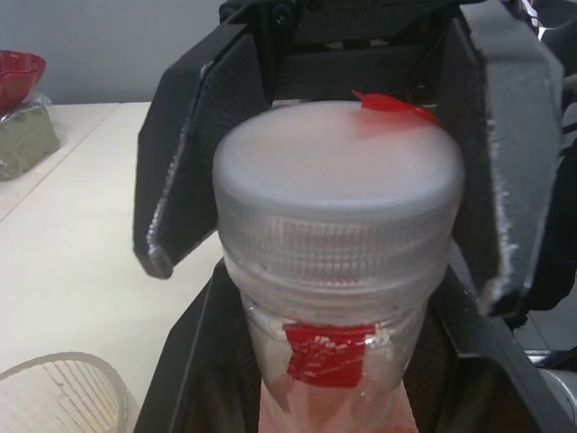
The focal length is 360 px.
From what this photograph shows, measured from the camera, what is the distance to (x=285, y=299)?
0.053 m

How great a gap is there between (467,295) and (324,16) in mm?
76

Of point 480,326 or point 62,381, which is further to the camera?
point 62,381

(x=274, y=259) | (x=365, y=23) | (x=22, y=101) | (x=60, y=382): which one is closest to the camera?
(x=274, y=259)

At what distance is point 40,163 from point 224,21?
49.2cm

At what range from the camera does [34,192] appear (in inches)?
16.29

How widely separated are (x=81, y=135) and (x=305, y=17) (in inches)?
21.65

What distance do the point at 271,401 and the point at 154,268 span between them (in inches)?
1.46

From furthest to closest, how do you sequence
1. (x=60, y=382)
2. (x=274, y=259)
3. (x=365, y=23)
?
1. (x=60, y=382)
2. (x=365, y=23)
3. (x=274, y=259)

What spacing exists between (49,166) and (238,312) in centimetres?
51.1

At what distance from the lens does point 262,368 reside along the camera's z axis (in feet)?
0.216

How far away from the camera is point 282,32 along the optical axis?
97 millimetres

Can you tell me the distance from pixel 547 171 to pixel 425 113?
0.021 meters

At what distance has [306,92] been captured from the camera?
0.108m

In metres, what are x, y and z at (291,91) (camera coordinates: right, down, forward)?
(0.001, -0.038, 0.109)

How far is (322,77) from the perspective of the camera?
103mm

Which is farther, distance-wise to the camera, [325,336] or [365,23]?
[365,23]

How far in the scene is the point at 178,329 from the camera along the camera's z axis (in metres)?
0.062

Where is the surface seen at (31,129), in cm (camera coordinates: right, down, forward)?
(-33.1, -11.0, 45.6)

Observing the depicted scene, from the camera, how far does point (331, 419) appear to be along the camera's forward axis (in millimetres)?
66

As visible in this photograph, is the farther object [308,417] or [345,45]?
[345,45]

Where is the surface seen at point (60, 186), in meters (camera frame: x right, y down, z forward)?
(-0.271, -0.034, 0.423)

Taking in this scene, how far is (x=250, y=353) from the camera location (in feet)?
0.208
